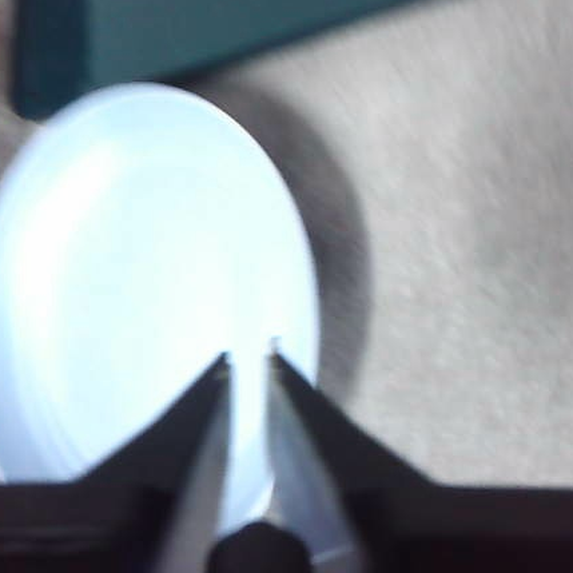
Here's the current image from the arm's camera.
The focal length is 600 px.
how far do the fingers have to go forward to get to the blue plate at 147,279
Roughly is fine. Measured along the approach axis, the fingertips are short of the blue plate at 147,279 by 0.15 m.
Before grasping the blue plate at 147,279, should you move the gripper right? no
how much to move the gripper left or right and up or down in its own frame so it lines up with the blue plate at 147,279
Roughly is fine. The in-plane displacement from the gripper axis to the blue plate at 147,279 amounts to 0.05 m to the left and 0.04 m down.
